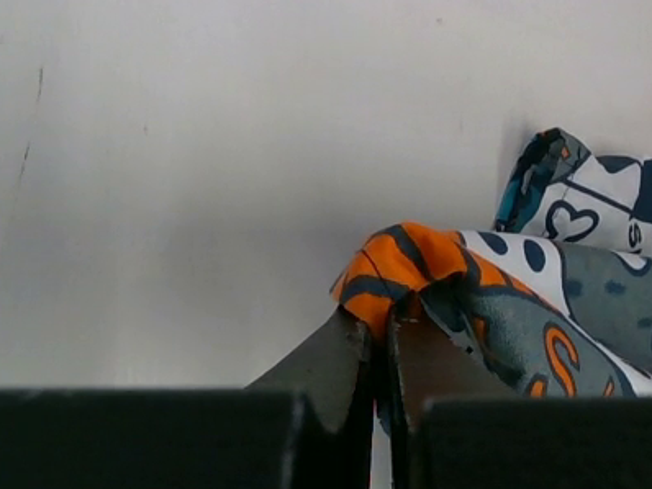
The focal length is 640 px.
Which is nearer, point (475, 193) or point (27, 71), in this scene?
point (27, 71)

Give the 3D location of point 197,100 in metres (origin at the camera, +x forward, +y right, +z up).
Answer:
(0.226, -0.044, 0.051)

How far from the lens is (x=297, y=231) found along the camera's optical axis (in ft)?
0.779

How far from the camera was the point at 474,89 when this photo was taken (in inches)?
11.00

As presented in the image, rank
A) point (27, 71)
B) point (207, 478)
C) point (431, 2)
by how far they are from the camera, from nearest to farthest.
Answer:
point (207, 478) < point (27, 71) < point (431, 2)

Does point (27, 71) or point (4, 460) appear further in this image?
point (27, 71)

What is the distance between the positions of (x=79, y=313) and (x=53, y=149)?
51 mm

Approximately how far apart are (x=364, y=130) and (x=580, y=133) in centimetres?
12.4

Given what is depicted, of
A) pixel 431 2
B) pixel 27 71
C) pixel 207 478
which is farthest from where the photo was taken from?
pixel 431 2

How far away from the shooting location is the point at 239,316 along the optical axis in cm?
22.6

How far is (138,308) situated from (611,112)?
250 mm

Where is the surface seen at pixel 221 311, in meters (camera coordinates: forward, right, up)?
(0.224, -0.035, -0.022)

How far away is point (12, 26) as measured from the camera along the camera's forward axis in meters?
0.204

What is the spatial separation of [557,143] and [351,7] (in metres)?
0.111

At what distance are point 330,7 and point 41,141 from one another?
0.119 metres

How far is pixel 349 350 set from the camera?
0.096 meters

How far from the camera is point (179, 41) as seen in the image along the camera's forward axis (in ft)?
0.738

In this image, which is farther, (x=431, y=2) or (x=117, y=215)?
(x=431, y=2)

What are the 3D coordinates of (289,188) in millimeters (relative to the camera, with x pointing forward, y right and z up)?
(238, -13, 21)

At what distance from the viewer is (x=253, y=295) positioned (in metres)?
0.229

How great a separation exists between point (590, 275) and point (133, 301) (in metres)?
0.161

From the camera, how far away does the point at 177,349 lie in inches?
8.53

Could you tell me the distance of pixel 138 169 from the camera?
0.216 metres
